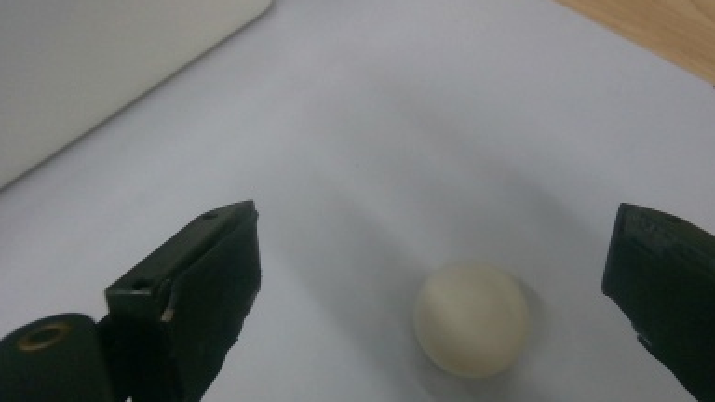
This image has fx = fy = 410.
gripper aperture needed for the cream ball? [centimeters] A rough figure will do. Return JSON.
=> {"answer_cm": 5}
